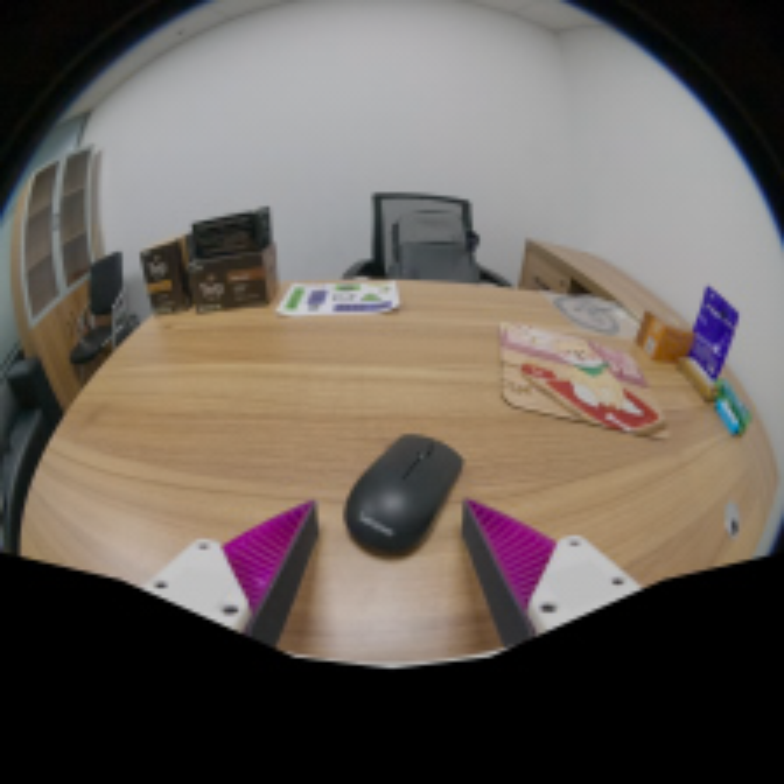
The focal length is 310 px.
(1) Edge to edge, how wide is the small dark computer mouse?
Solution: 54 millimetres
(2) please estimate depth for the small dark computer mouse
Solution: 183 millimetres
